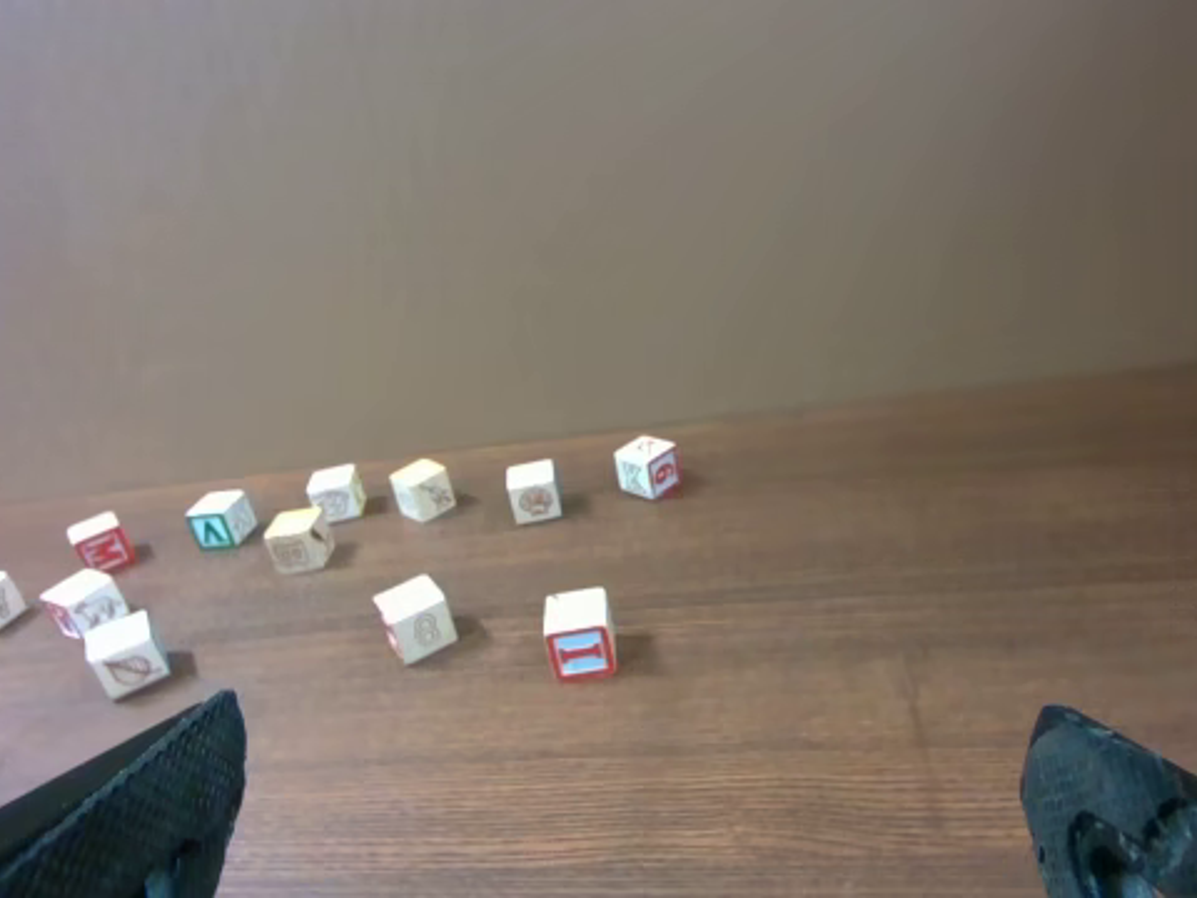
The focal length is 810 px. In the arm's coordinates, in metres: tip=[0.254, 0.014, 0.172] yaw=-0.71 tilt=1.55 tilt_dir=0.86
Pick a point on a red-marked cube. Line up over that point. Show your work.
Red-marked cube: pixel (579, 632)
Spot straight below the gripper: below the image
Offset right in the image ≈ -0.052 m
Offset up in the image ≈ 0.229 m
Image right, in the arm's axes = (cos(yaw), sin(yaw)) = (cos(-0.71), sin(-0.71)) = (0.758, -0.652)
Image up, in the arm's axes = (-sin(yaw), cos(yaw)) = (0.652, 0.758)
Move = offset right * image right + offset up * image up = -0.052 * (0.758, -0.652) + 0.229 * (0.652, 0.758) = (0.110, 0.207) m
Goal = tip + move = (0.254, 0.014) + (0.110, 0.207) = (0.364, 0.221) m
Length of the move = sqrt(0.110^2 + 0.207^2) = 0.234 m
Already lined up (within 0.02 m)? 0.234 >= 0.02, so no
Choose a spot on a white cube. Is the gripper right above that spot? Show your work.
White cube: pixel (412, 607)
Spot straight below the gripper: below the image
Offset right in the image ≈ -0.140 m
Offset up in the image ≈ 0.263 m
Image right, in the arm's axes = (cos(yaw), sin(yaw)) = (cos(-0.71), sin(-0.71)) = (0.758, -0.652)
Image up, in the arm's axes = (-sin(yaw), cos(yaw)) = (0.652, 0.758)
Move = offset right * image right + offset up * image up = -0.140 * (0.758, -0.652) + 0.263 * (0.652, 0.758) = (0.065, 0.291) m
Goal = tip + move = (0.254, 0.014) + (0.065, 0.291) = (0.319, 0.305) m
Length of the move = sqrt(0.065^2 + 0.291^2) = 0.298 m
Lined up (within 0.02 m)? 0.298 >= 0.02, so no
